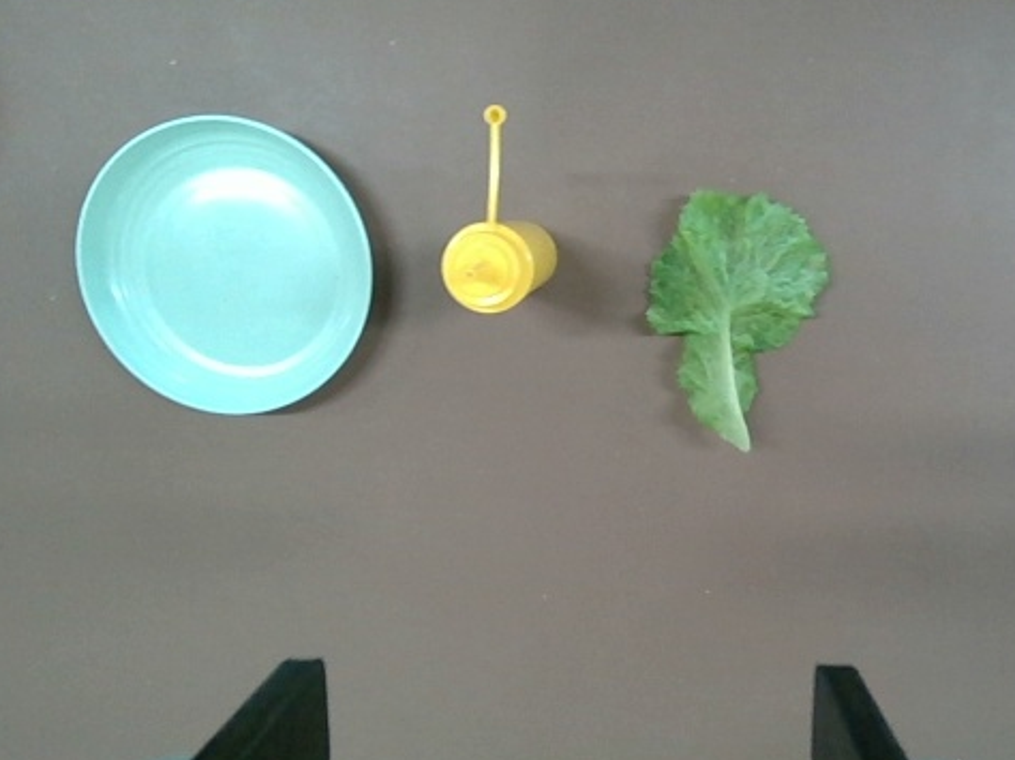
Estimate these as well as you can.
How about the mint-green plate, does it exceed 270 millimetres across?
Nope
How far away does the mint-green plate sit from the point where this was shot?
564 millimetres
